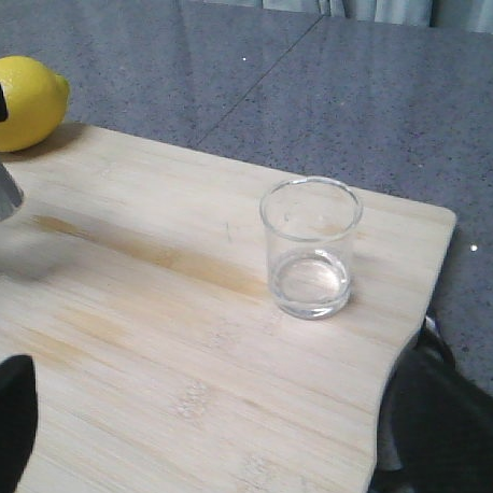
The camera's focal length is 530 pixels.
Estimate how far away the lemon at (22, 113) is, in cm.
39.0
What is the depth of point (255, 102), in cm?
48.7
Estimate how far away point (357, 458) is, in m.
0.223
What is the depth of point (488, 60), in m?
0.509
